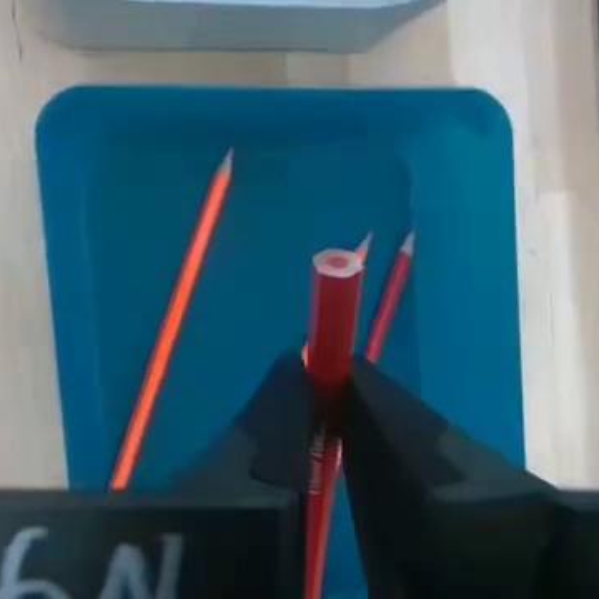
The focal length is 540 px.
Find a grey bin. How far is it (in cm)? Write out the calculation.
Position in the image: (325, 25)
Opposite edges: (42, 26), (396, 26)
Size in the image = 396 − 42 = 354 px
Physical size ≈ 15.7 cm
Distance from the camera = focal length × physical size ÷ size in the image = 540 × 15.7 ÷ 354 = 23.9 cm
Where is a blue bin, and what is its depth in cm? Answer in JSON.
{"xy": [363, 160], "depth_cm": 27.2}
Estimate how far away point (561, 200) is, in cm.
30.9
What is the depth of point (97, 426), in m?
0.248
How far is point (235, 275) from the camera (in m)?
0.261
